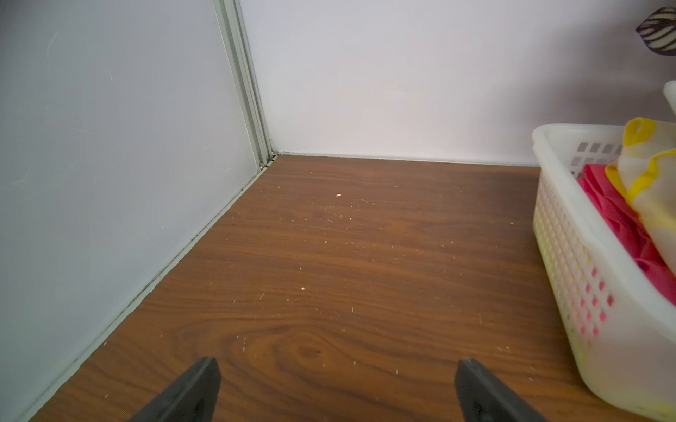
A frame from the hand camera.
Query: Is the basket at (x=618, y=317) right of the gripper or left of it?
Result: To reach the basket at (x=618, y=317), the hand has to go right.
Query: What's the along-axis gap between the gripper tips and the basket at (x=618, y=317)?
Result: The forward distance from the fingertips along the approach axis to the basket at (x=618, y=317) is 36 mm.
